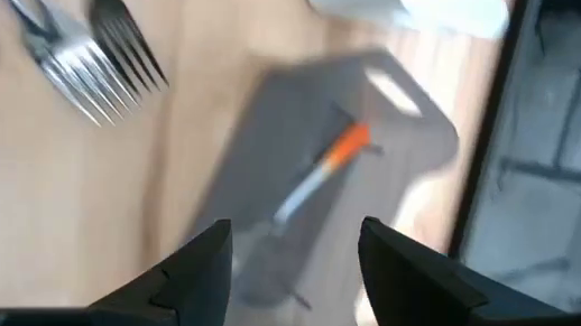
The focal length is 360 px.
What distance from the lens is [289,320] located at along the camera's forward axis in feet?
1.060

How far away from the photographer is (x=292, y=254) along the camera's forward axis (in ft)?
1.007

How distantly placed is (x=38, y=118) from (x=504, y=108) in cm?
46.8

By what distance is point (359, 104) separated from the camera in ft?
1.041

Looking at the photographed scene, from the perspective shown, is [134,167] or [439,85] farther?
[439,85]

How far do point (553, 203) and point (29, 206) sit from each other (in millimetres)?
3257

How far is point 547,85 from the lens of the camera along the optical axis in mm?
2121

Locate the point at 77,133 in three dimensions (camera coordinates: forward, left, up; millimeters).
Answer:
(186, 114, 16)

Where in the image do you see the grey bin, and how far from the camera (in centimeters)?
(279,203), 28.5 centimeters

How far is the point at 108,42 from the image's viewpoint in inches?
7.30

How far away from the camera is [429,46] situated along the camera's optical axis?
0.361 metres

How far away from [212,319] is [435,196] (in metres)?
0.402

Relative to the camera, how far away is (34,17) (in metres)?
0.164

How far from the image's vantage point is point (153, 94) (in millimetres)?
207

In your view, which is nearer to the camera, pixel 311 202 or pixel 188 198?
pixel 188 198

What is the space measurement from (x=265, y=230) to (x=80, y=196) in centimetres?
13.6

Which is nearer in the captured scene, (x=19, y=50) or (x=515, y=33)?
(x=19, y=50)

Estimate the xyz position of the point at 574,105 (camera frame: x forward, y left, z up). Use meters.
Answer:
(2.342, -1.741, 0.350)
